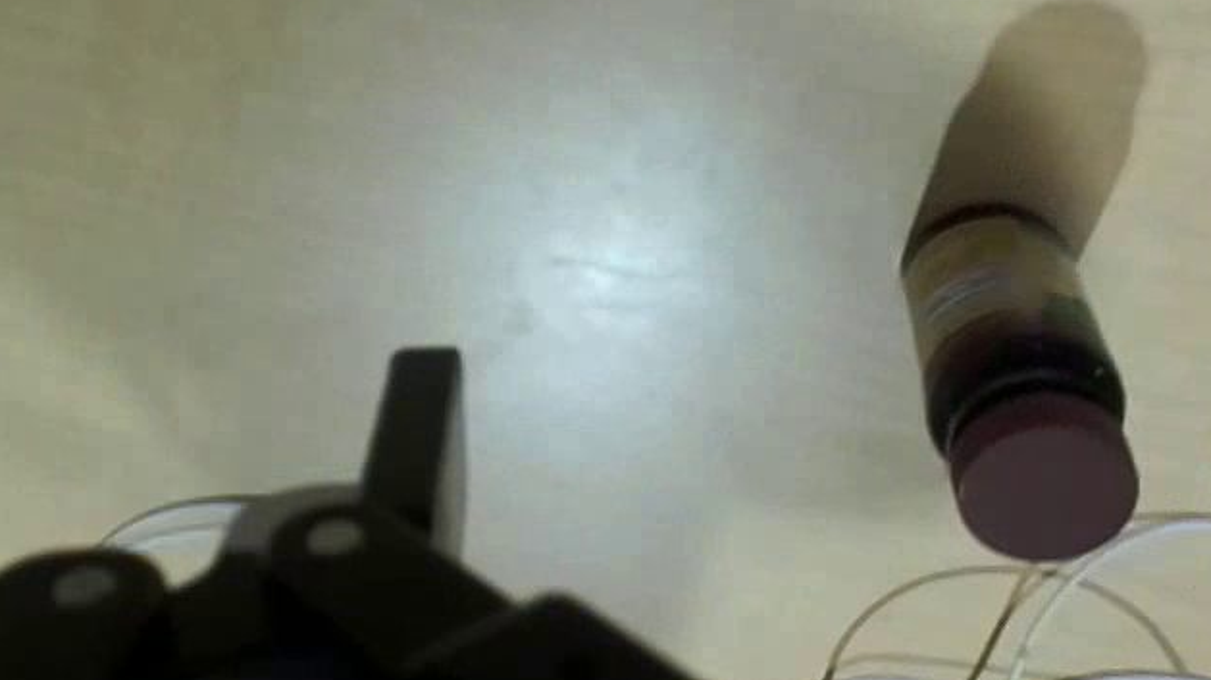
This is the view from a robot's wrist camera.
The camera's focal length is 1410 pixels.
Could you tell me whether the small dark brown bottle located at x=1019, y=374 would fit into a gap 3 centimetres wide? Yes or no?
no
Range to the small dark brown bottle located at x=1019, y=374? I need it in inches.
13.0 inches
